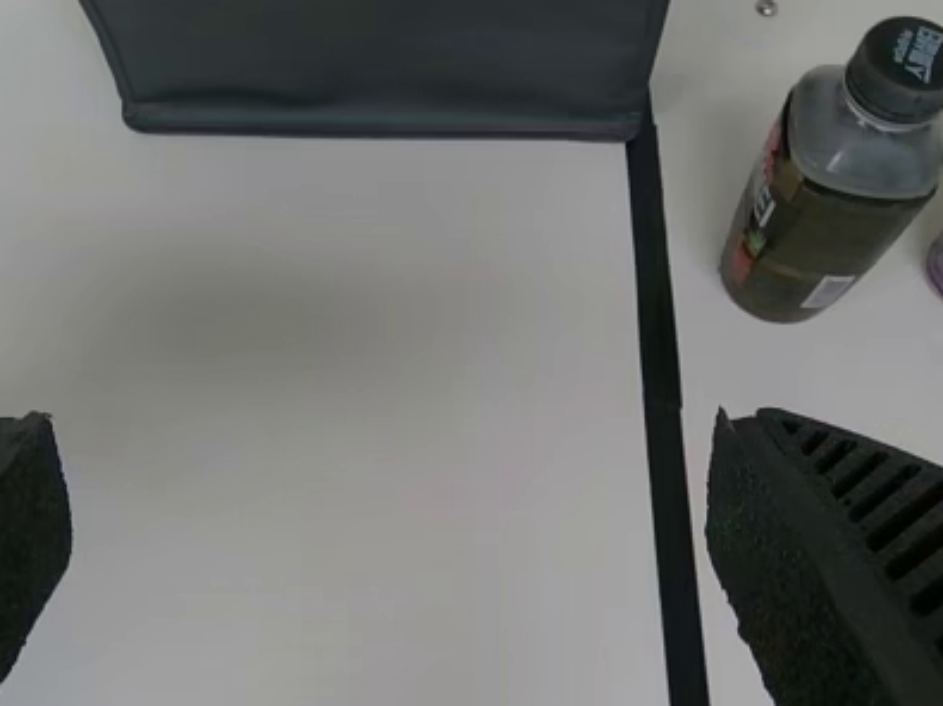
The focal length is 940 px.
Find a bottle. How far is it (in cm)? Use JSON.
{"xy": [848, 165], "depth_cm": 38.3}
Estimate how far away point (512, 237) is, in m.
0.512
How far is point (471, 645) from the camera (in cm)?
42.3
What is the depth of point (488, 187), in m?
0.526
